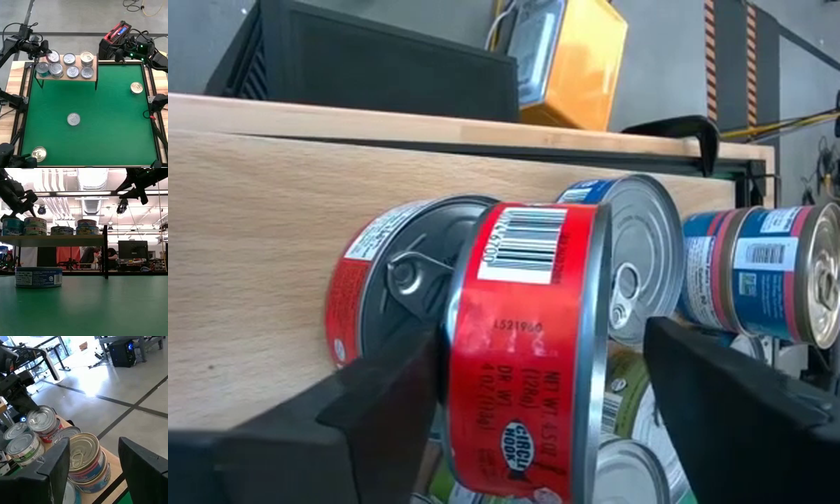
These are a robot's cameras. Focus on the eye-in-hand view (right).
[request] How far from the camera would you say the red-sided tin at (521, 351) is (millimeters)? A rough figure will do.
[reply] The red-sided tin at (521, 351) sits about 94 mm away.
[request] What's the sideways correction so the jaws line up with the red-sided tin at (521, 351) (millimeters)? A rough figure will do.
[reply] 6 mm to the left, roughly.
